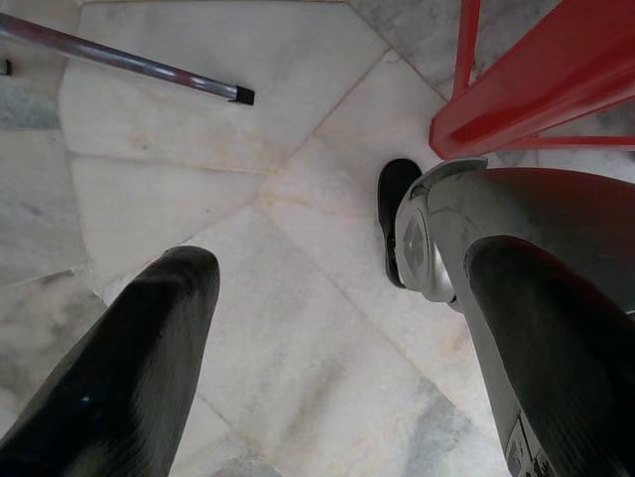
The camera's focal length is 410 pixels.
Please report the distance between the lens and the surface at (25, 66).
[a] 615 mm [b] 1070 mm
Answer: a
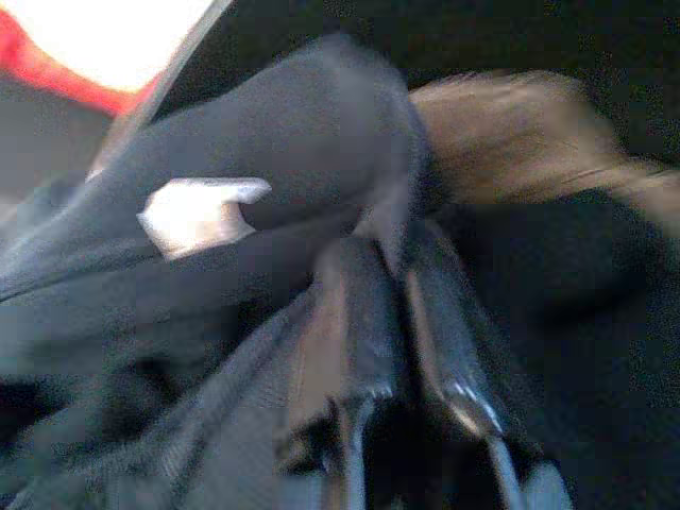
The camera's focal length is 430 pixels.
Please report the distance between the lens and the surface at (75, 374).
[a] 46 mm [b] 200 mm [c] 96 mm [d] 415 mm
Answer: c
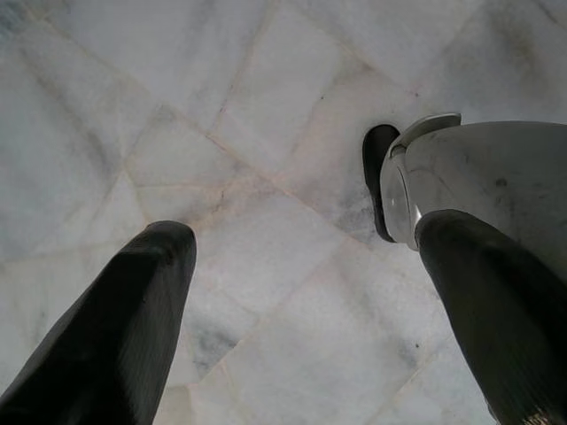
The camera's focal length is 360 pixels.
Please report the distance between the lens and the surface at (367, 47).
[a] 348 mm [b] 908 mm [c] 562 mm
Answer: c
